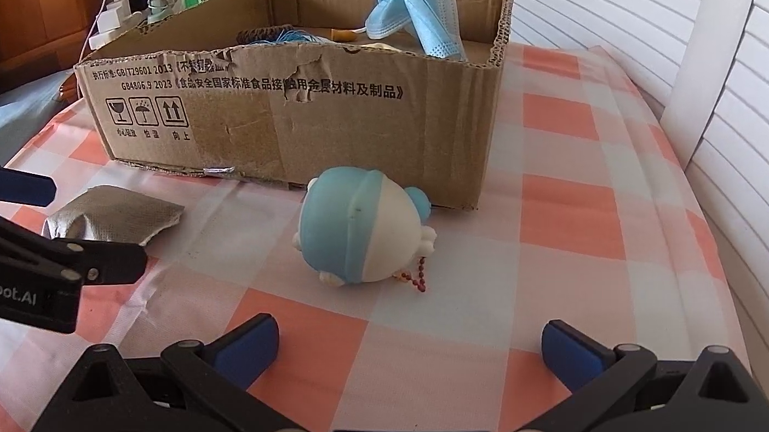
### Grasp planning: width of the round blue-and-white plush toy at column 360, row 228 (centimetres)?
5.4

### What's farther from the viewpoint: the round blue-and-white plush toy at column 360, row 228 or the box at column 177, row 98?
box

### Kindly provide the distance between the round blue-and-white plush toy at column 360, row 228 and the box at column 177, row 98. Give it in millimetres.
129

